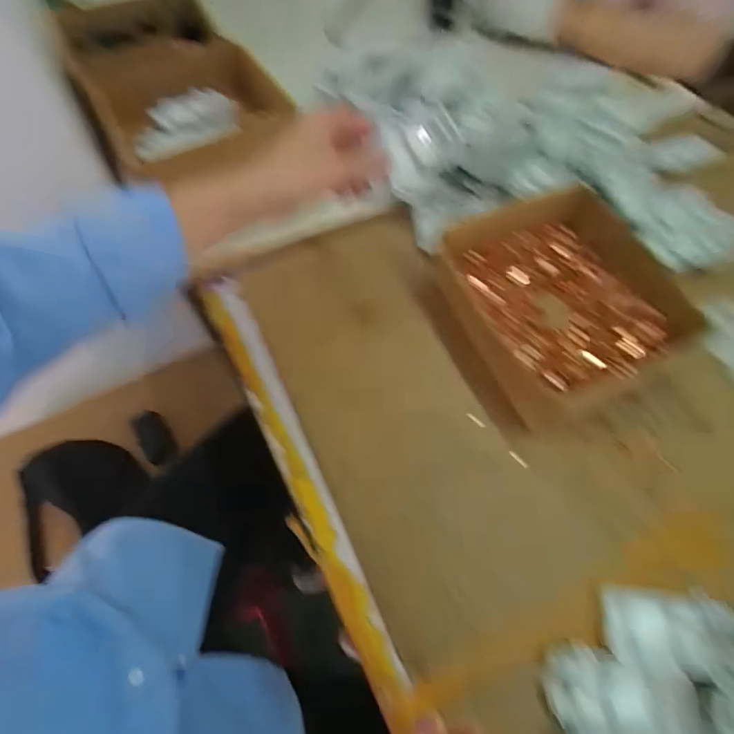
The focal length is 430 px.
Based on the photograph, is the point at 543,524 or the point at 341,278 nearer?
the point at 543,524

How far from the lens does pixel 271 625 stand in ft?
2.716

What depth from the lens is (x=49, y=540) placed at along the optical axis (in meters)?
0.723

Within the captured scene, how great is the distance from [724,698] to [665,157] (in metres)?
0.567

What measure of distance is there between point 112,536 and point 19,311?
0.278m

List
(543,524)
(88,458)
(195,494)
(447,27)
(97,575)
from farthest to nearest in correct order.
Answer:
(88,458), (447,27), (195,494), (97,575), (543,524)

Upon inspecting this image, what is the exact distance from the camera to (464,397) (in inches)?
16.67

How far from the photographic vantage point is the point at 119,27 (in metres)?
0.625

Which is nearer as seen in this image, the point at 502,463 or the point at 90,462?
the point at 502,463

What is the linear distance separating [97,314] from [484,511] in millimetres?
378

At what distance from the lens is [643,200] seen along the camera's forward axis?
19.98 inches

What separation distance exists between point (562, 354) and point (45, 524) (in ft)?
2.776

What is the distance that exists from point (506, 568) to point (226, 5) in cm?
110.0

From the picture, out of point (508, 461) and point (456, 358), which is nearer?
point (508, 461)

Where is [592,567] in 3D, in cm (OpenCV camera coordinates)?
(19.6, 17.5, 37.7)

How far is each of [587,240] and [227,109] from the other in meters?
0.483

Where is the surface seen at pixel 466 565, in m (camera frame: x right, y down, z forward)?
(0.092, 0.182, 0.397)

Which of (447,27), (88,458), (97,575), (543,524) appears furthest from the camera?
(88,458)

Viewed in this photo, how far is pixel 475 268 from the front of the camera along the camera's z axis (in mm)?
472

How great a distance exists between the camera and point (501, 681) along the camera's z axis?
33.9 cm

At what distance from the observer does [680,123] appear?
577 mm

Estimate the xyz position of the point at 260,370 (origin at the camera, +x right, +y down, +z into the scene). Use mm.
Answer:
(-110, 3, 447)

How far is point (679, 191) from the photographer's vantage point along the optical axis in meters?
0.525
